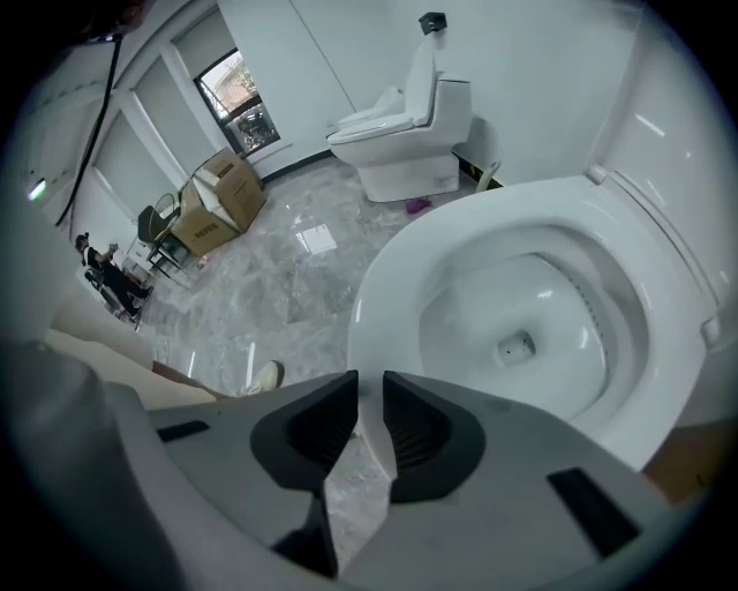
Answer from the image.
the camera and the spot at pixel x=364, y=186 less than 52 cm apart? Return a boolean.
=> false
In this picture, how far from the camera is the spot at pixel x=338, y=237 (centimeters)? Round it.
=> 96 cm
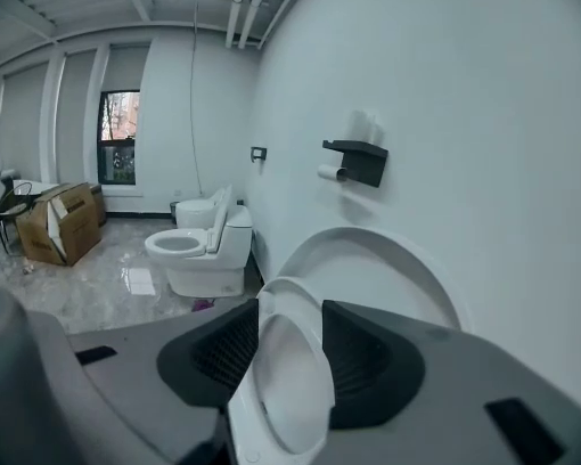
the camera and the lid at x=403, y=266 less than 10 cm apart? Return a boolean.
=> false
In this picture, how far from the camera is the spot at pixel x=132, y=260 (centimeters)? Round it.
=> 136 cm
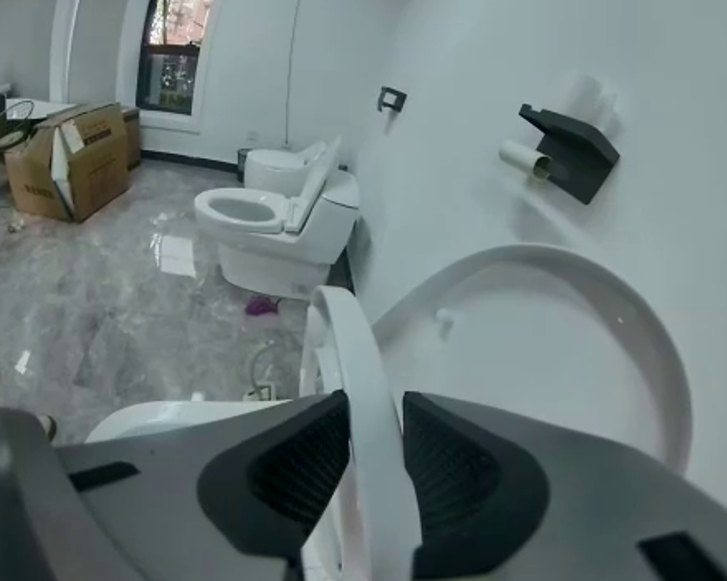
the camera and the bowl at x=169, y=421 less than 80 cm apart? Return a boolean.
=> true
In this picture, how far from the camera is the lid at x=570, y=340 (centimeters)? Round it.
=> 18 cm
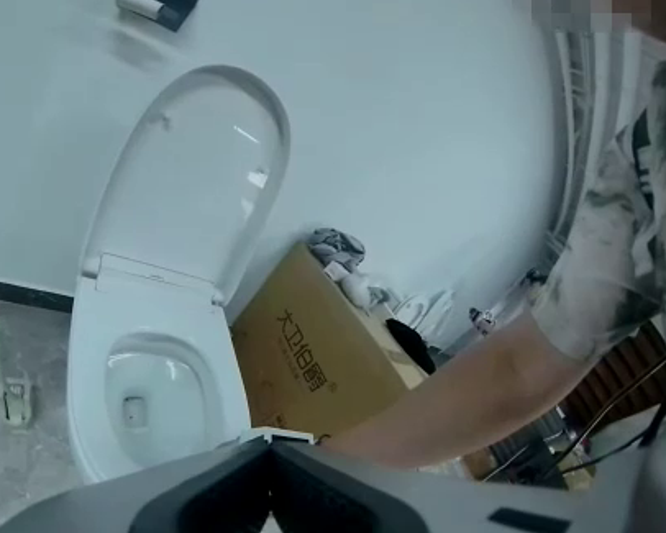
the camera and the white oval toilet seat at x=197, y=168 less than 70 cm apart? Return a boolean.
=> true
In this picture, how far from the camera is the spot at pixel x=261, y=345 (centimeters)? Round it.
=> 102 cm
